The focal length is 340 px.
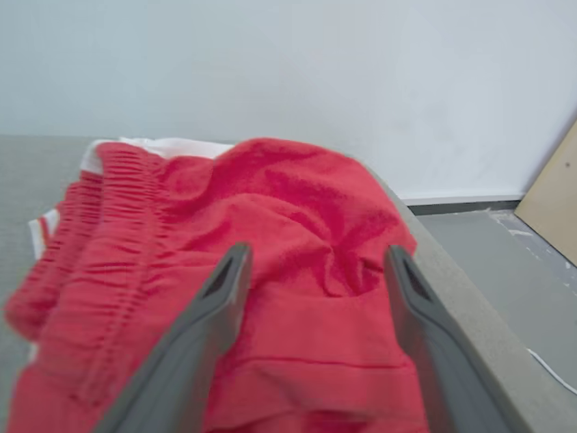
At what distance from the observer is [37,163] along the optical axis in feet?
0.95

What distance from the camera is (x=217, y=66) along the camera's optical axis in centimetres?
54.7

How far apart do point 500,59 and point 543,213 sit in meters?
0.56

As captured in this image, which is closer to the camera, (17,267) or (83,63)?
(17,267)

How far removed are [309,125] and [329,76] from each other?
10.3 centimetres

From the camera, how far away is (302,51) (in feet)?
1.87

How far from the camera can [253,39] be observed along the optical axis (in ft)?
1.76

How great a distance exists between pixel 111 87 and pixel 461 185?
0.86 metres

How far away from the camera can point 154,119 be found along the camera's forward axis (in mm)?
573

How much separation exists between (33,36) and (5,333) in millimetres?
461

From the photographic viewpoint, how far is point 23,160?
11.48 inches

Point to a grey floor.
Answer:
(534, 289)

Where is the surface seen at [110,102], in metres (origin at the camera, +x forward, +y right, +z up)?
(0.536, -0.275, 0.176)

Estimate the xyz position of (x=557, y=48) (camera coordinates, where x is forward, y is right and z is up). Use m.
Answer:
(0.699, 0.627, 0.394)

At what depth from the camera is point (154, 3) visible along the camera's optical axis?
46.7cm

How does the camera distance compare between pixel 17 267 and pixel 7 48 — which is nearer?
pixel 17 267

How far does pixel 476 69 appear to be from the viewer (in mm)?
704

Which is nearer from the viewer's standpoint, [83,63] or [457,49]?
[83,63]
